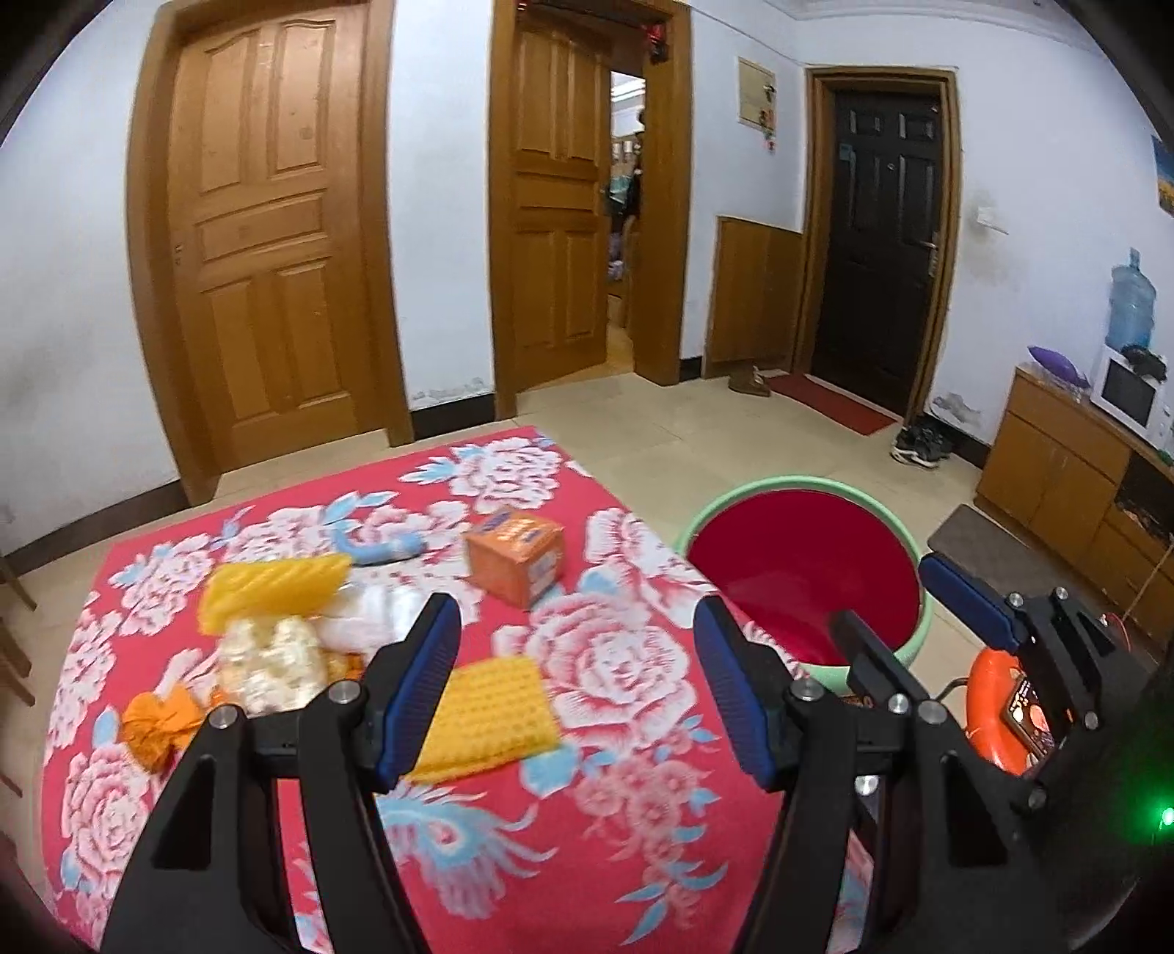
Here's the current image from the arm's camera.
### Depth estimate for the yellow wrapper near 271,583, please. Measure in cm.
17 cm

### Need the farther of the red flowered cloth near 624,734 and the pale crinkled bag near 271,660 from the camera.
the red flowered cloth

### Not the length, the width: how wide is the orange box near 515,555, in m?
0.06 m

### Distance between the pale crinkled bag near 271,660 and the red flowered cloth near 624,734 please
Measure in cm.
18 cm

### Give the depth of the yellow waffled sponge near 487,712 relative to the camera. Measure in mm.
196 mm

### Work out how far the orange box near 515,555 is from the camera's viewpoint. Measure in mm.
260 mm

